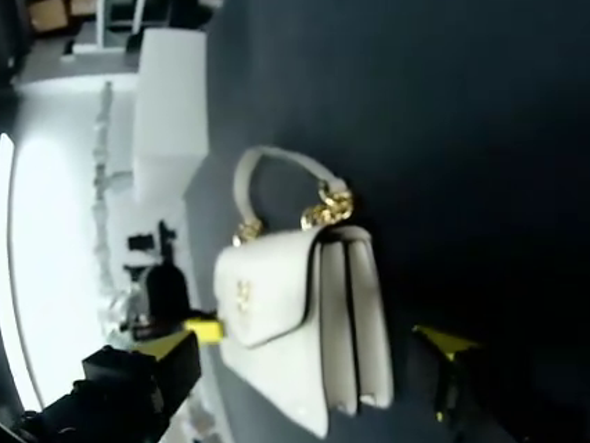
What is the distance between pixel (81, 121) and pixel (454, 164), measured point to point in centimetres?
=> 339.4
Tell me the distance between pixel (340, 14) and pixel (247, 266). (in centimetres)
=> 21.4
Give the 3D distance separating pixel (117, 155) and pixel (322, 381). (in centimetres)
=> 310.8
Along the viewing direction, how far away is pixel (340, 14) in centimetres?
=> 18.8
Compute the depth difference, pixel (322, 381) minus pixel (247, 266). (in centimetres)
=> -7.9
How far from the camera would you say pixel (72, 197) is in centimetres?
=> 223.1
